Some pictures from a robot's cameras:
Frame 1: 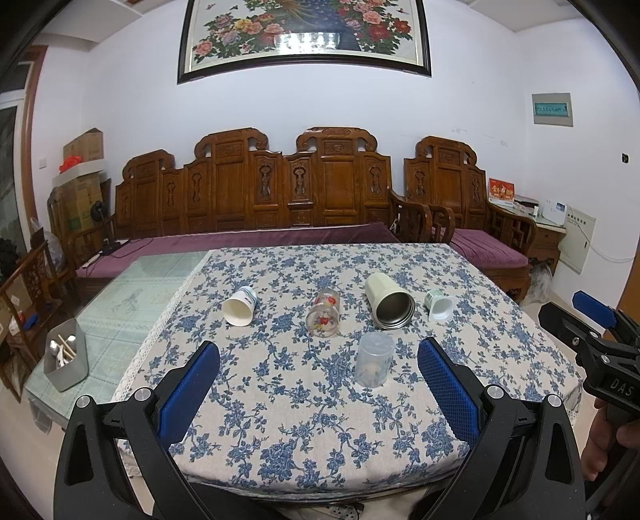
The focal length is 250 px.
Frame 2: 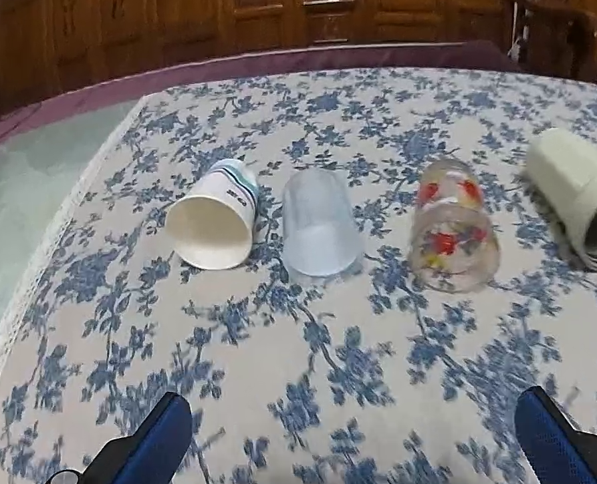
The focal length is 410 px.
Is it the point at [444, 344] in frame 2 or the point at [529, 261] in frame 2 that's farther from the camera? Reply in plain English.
The point at [529, 261] in frame 2 is more distant.

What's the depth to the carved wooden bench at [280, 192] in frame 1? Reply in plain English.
The camera is 150.0 cm from the carved wooden bench at [280, 192] in frame 1.

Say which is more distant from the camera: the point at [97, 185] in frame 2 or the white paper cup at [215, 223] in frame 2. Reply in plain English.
The point at [97, 185] in frame 2 is more distant.

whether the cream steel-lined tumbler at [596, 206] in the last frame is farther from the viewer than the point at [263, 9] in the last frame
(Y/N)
N.

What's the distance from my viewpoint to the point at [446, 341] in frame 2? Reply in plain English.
Roughly 25.8 cm.

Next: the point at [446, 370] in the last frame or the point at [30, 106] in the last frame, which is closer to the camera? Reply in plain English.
The point at [446, 370] in the last frame is nearer.

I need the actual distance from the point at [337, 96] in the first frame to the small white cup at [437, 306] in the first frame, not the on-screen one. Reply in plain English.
roughly 148.3 cm

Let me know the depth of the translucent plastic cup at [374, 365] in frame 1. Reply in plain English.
It's 34.4 cm away.

